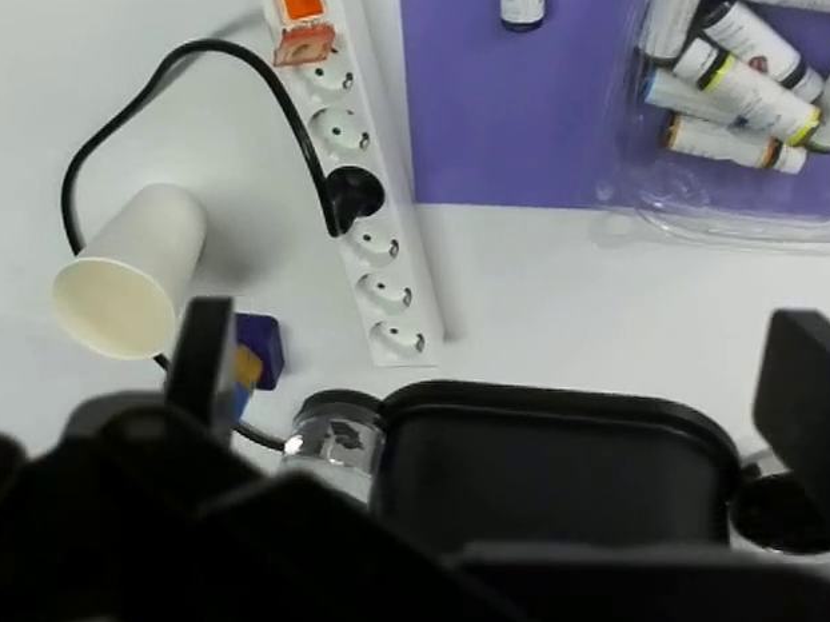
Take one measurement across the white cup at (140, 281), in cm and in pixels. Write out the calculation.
Physical span: about 13.0 cm
Endpoints: (80, 344), (206, 214)
Apparent span = sqrt((206 - 80)^2 + (344 - 214)^2) = 181 px
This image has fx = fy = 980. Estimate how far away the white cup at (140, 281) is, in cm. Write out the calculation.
Distance from the camera = focal length * physical span / apparent span = 980 * 13.0 / 181 = 70.4 cm
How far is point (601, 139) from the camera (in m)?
0.612
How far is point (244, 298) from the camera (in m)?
0.768
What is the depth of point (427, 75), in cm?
61.4
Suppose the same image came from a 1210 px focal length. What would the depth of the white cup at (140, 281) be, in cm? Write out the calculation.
Distance from the camera = focal length * physical span / apparent span = 1210 * 13.0 / 181 = 86.9 cm
